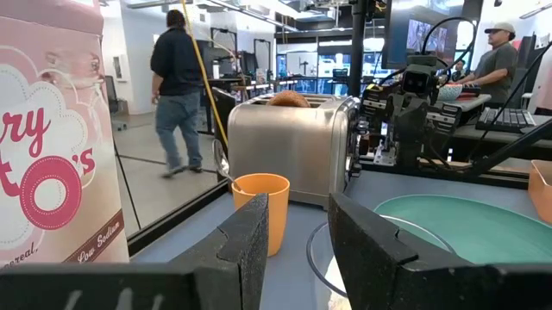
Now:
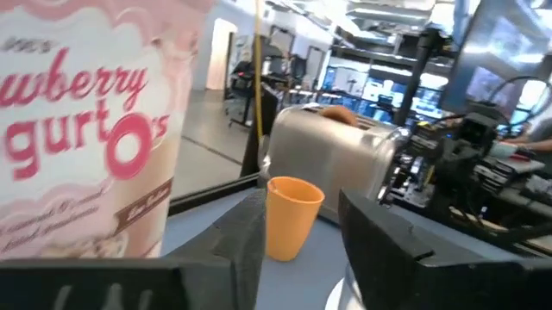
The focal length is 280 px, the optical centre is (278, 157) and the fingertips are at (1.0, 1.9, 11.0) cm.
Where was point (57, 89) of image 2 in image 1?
out of view
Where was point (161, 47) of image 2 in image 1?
[55, 80]
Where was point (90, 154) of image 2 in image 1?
[1, 214]
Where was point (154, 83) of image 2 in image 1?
[60, 120]
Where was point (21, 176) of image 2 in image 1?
out of view
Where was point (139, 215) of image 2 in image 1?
[92, 257]
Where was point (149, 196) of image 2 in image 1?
[98, 236]
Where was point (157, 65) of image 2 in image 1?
[56, 101]
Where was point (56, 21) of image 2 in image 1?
out of view
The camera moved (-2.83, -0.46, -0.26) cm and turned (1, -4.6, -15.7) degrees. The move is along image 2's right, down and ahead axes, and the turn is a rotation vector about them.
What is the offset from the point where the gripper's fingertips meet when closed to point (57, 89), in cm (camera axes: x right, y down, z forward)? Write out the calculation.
In image 1: out of view, so can't triangulate
Depth ≈ 12.6 cm
Right of the camera ≈ -10.1 cm
Down from the camera ≈ -3.1 cm
From the fingertips = (right, down, depth) − fingertips = (-10.1, -3.1, 12.6) − (1.0, 1.9, 11.0) = (-11.1, -5.0, 1.6) cm
Between the fingers? no
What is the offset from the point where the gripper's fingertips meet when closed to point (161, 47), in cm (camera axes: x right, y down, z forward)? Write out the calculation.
In image 1: (55, 80)
Lens distortion: small
Corrected for the turn = (55, 80) rotated by (-1, 4.6, 15.7) degrees = (117, 38)
Shift in x = 117 − 161 = -44 px
Pixels from centre = 117 − 278 = -161 px
Depth = (focal length × move right − pixels from centre × move ahead) ÷ shift = (280 × (-2.83) − (-161) × (-0.26)) ÷ (-44) = (-792.4 − 41.86) ÷ (-44) = -834.26 ÷ (-44) = 19.0 cm
Right of the camera = (x − centre x) × depth ÷ focal length = (161 − 278) × 19.0 ÷ 280 = -7.9 cm
Down from the camera = (y − centre y) × depth ÷ focal length = (47 − 157) × 19.0 ÷ 280 = -7.5 cm
From the fingertips = (right, down, depth) − fingertips = (-7.9, -7.5, 19.0) − (1.0, 1.9, 11.0) = (-8.9, -9.4, 8.0) cm
Between the fingers? no
